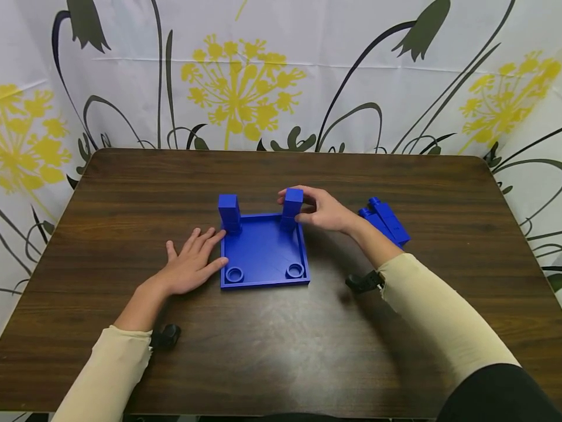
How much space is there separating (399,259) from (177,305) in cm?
39.2

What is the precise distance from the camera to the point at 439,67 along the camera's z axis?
0.588 meters

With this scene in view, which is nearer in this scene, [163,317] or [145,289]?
[145,289]

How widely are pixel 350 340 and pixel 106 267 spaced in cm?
48.5

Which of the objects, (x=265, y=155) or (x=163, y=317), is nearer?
(x=163, y=317)

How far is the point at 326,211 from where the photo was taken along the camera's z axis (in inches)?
19.00

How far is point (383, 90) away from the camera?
2.067 feet

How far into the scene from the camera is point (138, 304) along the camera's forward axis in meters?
0.420

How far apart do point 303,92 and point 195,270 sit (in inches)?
18.36

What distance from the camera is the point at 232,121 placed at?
0.678m

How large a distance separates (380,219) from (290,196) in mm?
230

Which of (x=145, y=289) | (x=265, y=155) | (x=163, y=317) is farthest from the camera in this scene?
(x=265, y=155)

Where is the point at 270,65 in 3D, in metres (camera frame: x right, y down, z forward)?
(-0.021, -0.327, 0.581)

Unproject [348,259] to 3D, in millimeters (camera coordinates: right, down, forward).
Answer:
(137, 110, 590)

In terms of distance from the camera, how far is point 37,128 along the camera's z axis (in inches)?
21.65

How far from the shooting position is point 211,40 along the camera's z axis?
534 mm

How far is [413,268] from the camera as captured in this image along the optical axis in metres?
0.410

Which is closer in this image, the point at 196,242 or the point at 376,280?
the point at 376,280

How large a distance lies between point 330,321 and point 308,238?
0.598ft

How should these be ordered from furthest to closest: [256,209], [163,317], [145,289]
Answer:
[256,209], [163,317], [145,289]

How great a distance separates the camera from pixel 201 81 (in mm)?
602

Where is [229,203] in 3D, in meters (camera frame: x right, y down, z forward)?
(-0.089, -0.014, 0.492)

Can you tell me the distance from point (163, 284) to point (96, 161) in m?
0.472
